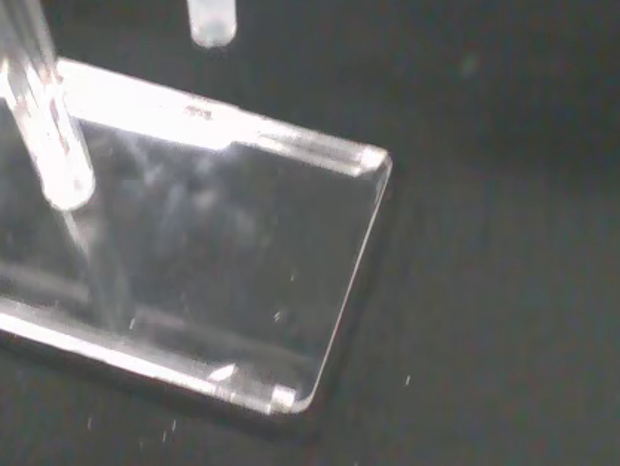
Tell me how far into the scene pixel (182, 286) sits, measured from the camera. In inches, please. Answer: around 11.4 in
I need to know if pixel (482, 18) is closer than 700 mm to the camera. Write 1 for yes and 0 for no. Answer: 1
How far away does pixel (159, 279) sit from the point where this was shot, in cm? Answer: around 29.1 cm
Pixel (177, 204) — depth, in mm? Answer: around 305 mm
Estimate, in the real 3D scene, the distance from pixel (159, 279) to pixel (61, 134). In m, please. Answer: around 0.055 m
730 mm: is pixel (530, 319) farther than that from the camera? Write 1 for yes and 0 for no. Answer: 0
